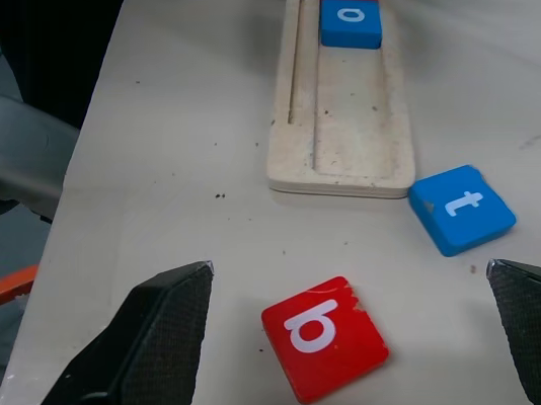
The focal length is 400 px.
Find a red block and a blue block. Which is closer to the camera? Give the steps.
Red block: pixel (328, 343), depth ≈ 11.8 cm
Blue block: pixel (463, 214), depth ≈ 14.3 cm
Depths: 11.8 < 14.3
Answer: red block
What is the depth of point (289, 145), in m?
0.160
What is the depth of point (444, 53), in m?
0.203
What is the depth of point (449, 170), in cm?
15.4
